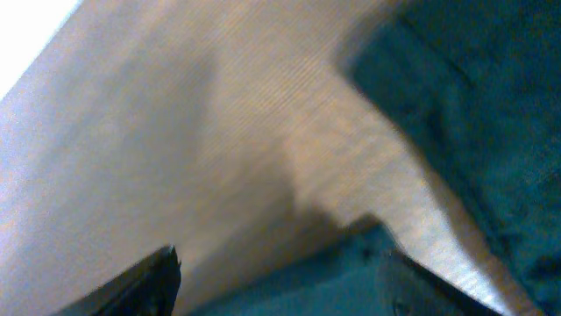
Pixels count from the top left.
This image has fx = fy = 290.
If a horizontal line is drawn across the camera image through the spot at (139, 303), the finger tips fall above it.
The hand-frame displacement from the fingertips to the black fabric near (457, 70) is 86 millimetres right, 53 millimetres up and 69 millimetres forward.
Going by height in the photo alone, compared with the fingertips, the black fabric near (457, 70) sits higher.
